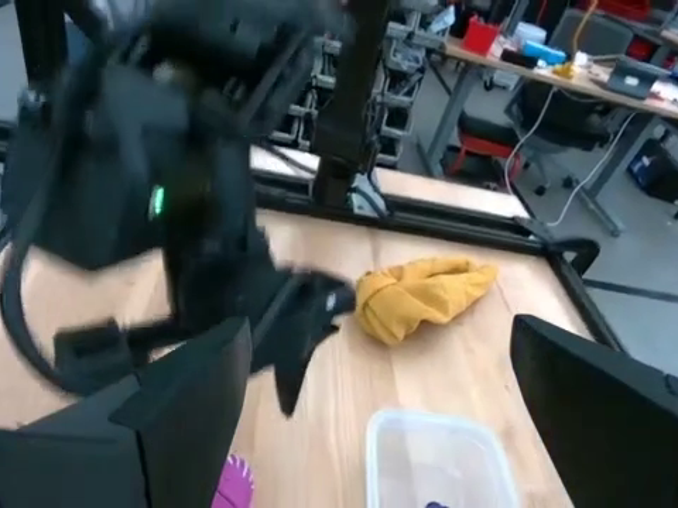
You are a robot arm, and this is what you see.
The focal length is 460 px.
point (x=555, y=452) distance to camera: 3 in
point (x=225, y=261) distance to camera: 10 in
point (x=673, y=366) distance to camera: 80 in
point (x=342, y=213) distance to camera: 26 in
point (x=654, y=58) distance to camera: 140 in
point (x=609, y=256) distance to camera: 104 in
